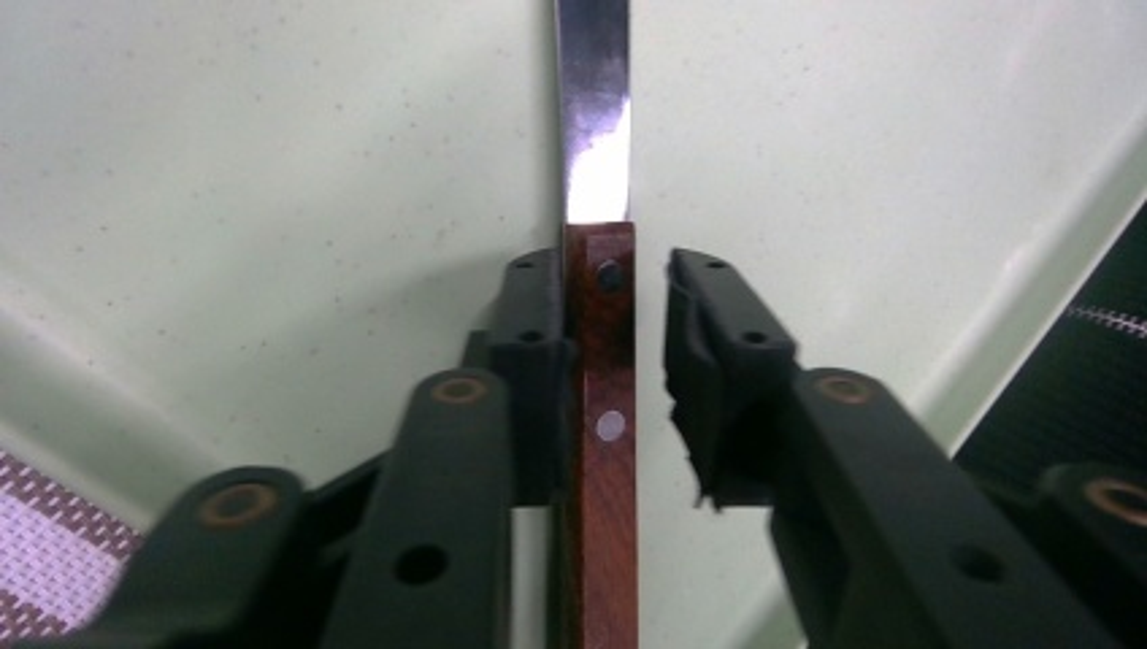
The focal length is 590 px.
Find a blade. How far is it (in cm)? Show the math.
Position in the image: (588, 198)
Edge pixels: (564, 112), (628, 112)
Size in pixels = 628 - 564 = 64 px
Real size: about 1.2 cm
Distance from the camera = focal length * real size / size in pixels = 590 * 1.2 / 64 = 11.1 cm
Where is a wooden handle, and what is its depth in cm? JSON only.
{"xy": [599, 244], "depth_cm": 10.0}
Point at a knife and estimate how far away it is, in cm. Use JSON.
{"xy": [599, 534], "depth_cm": 10.3}
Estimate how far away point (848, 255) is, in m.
0.146
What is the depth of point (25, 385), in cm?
7.8
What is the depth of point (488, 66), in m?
0.101
